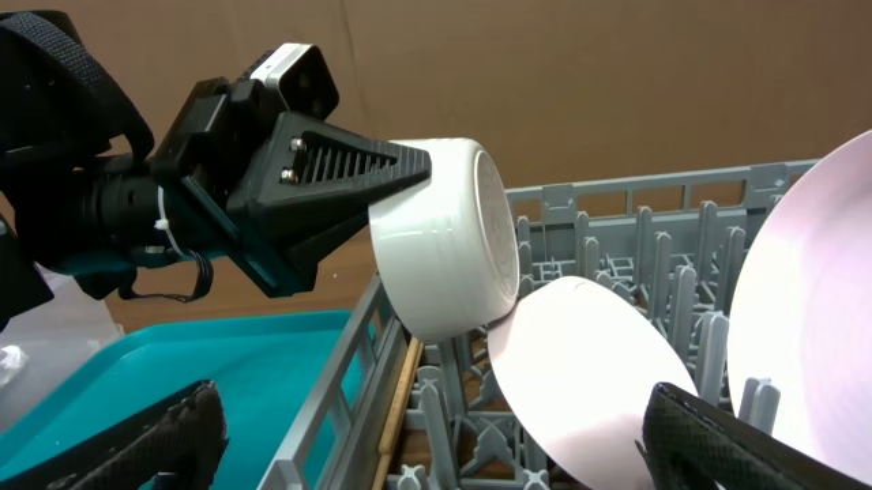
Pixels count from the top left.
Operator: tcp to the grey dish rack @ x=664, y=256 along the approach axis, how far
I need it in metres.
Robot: 0.254
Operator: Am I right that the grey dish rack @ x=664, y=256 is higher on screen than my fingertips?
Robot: yes
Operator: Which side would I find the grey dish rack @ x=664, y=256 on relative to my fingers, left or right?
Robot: right
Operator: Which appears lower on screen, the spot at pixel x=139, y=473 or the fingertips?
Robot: the spot at pixel x=139, y=473
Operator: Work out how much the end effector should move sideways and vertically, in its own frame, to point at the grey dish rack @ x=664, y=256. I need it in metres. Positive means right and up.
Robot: (0.189, -0.089)
